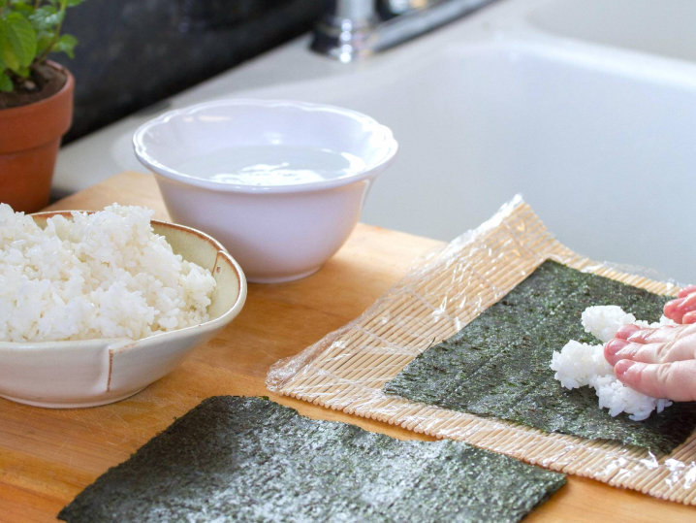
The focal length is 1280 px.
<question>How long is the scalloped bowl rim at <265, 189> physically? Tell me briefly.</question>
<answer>16.3 centimeters.</answer>
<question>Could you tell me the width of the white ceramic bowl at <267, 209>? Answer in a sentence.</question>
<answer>I'd say 14.5 centimeters.</answer>
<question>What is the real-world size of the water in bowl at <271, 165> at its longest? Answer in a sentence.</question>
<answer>I'd guess 12.3 centimeters.</answer>
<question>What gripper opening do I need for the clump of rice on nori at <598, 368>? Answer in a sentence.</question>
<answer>My estimate is 7.1 centimeters.</answer>
